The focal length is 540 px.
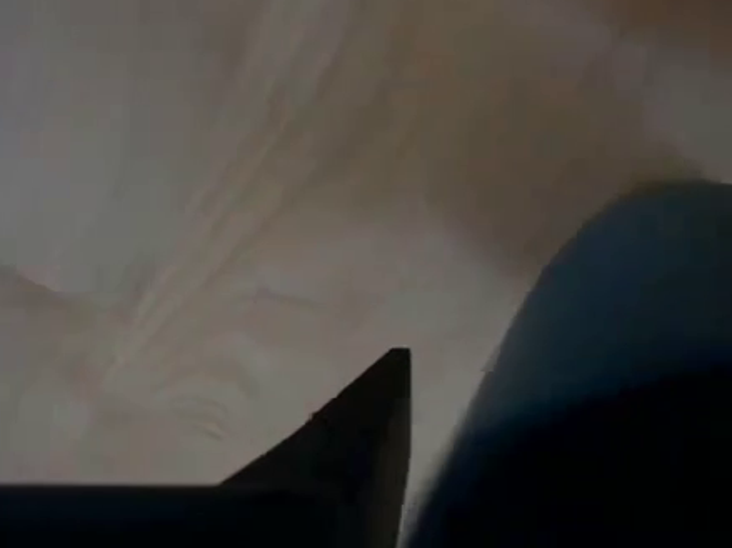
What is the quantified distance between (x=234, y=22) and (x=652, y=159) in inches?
4.29

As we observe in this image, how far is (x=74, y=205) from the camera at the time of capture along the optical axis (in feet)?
0.476

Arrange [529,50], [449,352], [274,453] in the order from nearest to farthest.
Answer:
[274,453] → [529,50] → [449,352]

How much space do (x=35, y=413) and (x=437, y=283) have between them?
129 mm

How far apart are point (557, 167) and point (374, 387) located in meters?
0.085

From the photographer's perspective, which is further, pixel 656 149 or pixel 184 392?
pixel 184 392

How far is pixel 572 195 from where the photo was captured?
140mm

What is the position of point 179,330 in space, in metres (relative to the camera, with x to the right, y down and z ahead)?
(-0.053, 0.016, 0.160)

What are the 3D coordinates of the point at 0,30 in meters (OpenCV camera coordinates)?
(-0.081, -0.054, 0.128)

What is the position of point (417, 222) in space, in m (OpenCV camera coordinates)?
(0.014, -0.014, 0.144)

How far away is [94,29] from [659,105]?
0.135m

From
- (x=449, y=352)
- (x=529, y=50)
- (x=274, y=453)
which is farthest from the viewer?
(x=449, y=352)

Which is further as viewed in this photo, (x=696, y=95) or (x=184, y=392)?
(x=184, y=392)

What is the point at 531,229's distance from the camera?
5.68 inches

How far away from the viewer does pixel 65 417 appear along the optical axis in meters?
0.174

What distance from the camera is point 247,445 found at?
178mm

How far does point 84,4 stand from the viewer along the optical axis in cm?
12.5

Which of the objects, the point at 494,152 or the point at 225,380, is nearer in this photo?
the point at 494,152

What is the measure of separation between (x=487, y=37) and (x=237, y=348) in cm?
10.9

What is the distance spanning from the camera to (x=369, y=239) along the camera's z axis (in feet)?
0.481

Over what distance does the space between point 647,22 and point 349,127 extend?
0.248 feet

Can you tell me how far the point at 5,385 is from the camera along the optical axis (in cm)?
17.0

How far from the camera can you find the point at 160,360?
6.48 inches
